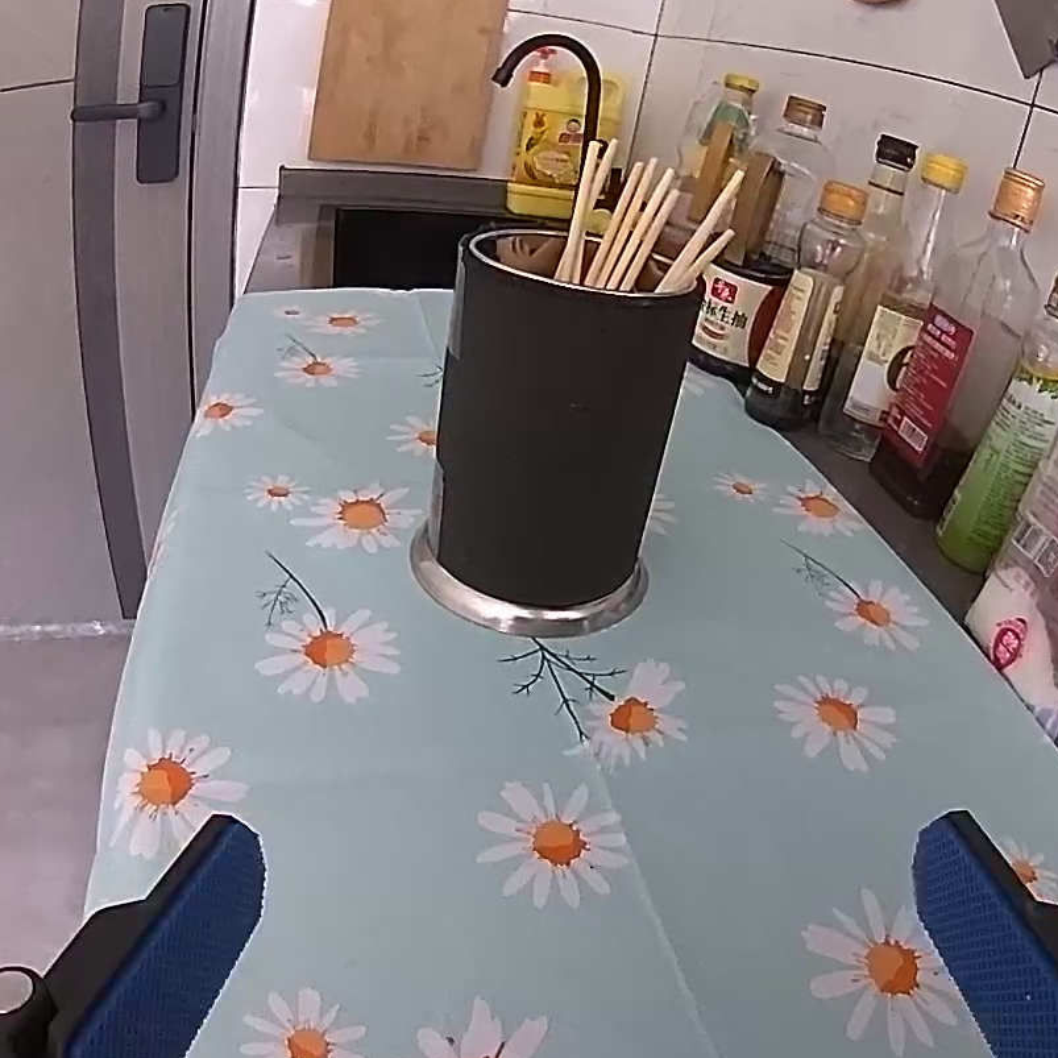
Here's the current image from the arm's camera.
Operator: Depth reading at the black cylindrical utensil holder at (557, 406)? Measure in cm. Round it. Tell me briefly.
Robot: Maybe 32 centimetres.
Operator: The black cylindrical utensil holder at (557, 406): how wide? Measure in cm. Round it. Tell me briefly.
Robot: The black cylindrical utensil holder at (557, 406): about 10 centimetres.
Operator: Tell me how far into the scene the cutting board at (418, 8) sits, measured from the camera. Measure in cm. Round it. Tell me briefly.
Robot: Roughly 91 centimetres.
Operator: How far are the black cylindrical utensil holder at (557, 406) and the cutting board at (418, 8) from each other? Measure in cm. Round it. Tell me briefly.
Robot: 98 centimetres
